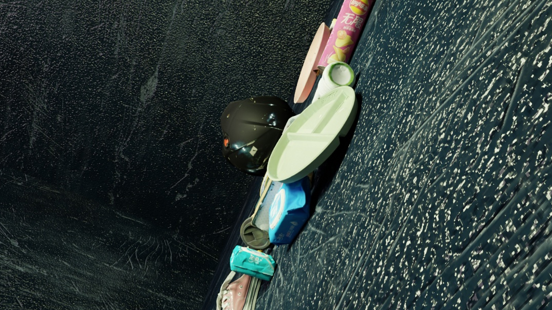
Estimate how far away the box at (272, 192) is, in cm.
102.0
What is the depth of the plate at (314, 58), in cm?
130.0
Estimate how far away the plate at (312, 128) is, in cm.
89.3
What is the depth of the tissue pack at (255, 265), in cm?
105.7
